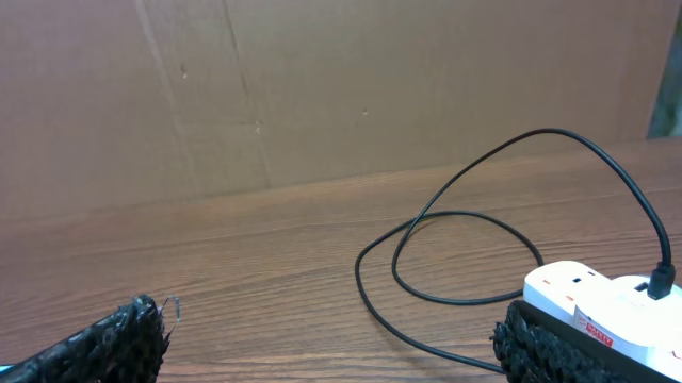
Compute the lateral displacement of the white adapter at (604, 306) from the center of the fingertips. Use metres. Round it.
0.19 metres to the right
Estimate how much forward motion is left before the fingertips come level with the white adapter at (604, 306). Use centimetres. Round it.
12 centimetres
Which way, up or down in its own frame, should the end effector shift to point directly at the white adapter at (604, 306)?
down
